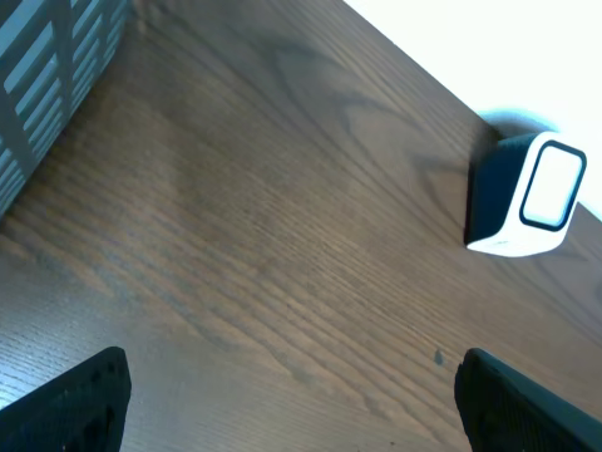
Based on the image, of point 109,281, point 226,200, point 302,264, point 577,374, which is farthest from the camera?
point 577,374

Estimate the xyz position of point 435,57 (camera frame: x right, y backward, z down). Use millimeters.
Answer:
(143, -436, -180)

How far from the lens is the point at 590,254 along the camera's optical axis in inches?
21.78

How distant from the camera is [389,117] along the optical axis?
1.397ft

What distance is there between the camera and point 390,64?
43.3 centimetres

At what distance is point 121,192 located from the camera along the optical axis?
307 mm

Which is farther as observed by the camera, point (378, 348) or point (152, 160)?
point (378, 348)

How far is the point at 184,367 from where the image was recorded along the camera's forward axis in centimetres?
31.5

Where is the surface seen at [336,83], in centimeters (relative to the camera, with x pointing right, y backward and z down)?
(3.5, -40.1, -14.0)

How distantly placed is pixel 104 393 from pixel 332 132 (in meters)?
0.341

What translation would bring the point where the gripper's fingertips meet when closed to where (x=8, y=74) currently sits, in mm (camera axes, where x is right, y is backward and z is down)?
(-84, -23, -79)

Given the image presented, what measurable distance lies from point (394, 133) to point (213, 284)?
24.1 centimetres

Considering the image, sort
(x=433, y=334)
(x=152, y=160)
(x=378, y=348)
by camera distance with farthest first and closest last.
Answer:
(x=433, y=334) > (x=378, y=348) > (x=152, y=160)

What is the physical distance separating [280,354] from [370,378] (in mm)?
97

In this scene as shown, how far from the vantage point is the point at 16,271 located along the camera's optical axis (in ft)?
0.894

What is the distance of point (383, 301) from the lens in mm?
401

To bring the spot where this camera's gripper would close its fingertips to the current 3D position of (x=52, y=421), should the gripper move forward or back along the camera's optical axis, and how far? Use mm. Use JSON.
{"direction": "back", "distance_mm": 27}

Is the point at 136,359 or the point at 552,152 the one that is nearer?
the point at 136,359

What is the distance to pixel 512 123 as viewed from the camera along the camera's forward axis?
47.7cm

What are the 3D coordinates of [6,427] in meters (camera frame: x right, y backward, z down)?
(-0.044, -0.060, 0.030)

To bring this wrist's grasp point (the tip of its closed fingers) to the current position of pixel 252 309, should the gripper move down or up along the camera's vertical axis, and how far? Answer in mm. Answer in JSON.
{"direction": "down", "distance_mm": 37}

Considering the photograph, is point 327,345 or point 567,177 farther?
point 567,177

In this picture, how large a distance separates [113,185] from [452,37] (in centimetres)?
34.5

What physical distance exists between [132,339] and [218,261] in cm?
8.7

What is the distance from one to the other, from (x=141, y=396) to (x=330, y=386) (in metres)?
0.162

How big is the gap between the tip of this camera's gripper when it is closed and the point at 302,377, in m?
0.280

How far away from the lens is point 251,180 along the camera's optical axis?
353mm
